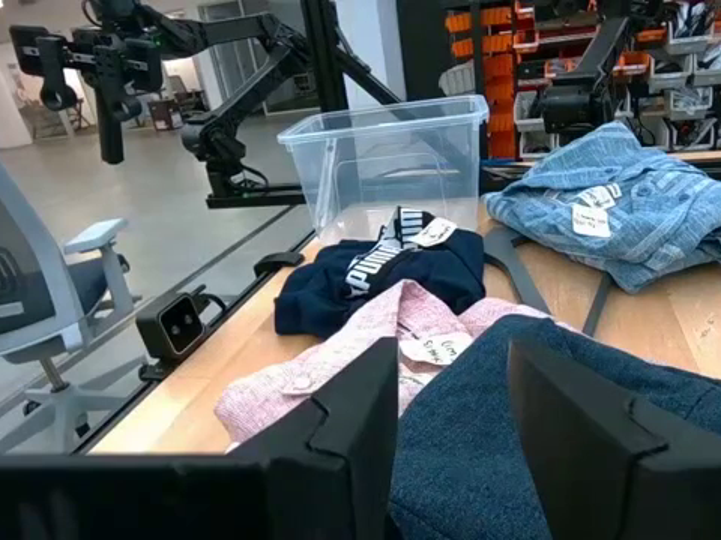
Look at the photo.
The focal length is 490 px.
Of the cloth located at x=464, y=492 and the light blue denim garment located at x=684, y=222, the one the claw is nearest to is the cloth.
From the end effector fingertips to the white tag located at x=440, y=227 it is forty-four centimetres.
